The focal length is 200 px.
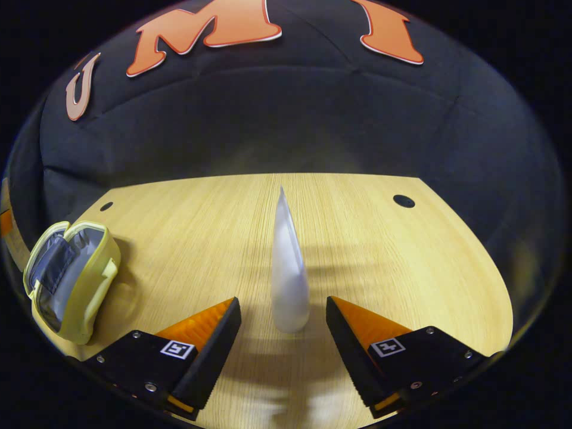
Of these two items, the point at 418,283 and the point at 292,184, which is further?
the point at 292,184

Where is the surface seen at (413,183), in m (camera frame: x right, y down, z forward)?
(0.362, -0.101, 0.456)

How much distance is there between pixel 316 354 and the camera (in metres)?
0.154

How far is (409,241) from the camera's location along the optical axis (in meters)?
0.292

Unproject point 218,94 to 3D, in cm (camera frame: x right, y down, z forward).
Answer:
(-13.9, -29.0, 31.4)

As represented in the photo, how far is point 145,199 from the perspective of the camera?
44.7 centimetres

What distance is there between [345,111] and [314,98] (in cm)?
7.6

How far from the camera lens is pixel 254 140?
0.419 metres

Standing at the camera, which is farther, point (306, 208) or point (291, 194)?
point (291, 194)

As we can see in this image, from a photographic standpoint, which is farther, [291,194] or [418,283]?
[291,194]

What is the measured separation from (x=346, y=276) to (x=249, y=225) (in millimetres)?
193

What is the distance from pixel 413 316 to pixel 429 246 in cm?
16.2

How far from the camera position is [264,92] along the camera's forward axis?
0.319 metres

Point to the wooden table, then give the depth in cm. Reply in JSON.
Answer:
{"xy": [403, 268], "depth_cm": 24.6}

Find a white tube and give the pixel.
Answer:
(289,274)

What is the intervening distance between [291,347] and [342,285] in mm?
113

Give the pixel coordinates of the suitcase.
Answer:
(69, 277)

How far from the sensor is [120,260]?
23.8 centimetres

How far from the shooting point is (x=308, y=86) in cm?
30.7

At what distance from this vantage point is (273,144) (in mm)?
429
